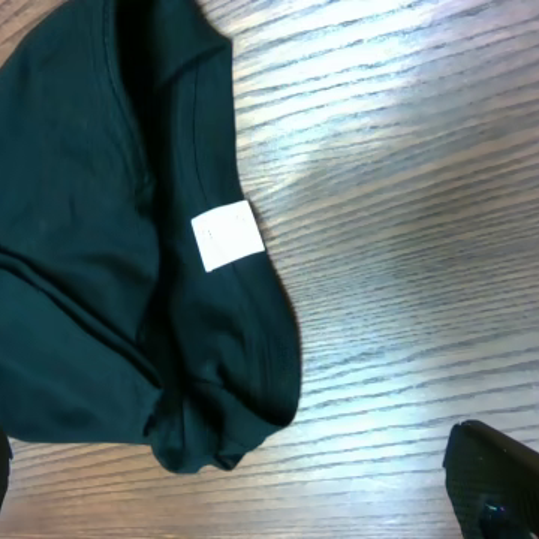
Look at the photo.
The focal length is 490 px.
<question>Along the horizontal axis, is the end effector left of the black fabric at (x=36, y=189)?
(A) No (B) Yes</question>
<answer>A</answer>
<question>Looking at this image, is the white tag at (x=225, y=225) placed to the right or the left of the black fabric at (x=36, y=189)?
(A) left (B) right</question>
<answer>B</answer>
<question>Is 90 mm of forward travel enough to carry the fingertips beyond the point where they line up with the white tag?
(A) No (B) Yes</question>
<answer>A</answer>
